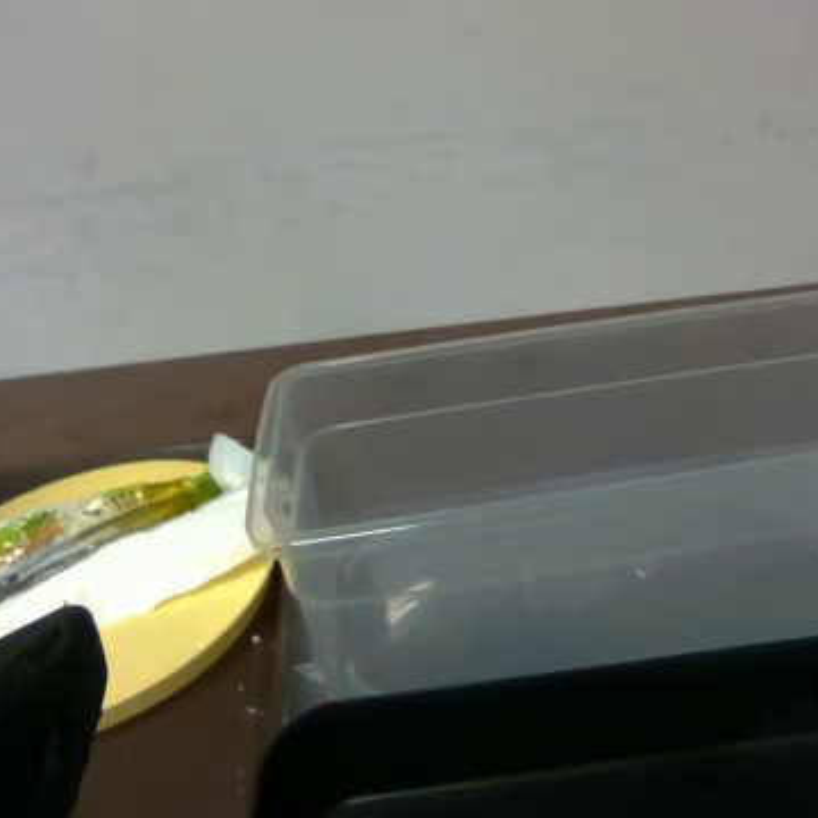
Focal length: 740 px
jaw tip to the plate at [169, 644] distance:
0.279 meters
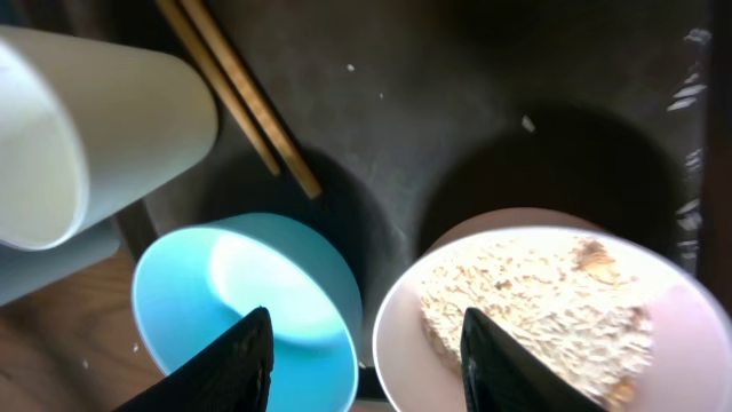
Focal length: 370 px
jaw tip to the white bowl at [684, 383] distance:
0.128 meters
